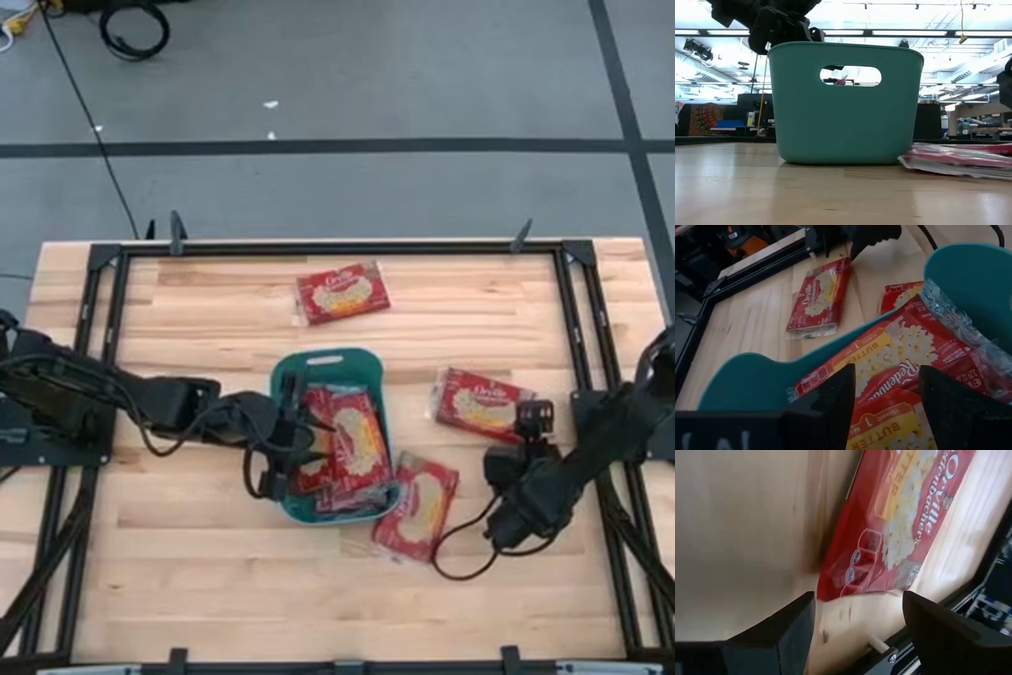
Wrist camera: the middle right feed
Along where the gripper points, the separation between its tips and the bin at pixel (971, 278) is 8.8 cm.
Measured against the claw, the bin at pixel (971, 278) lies right.
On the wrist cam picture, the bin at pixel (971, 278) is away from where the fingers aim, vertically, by 4.5 cm up.
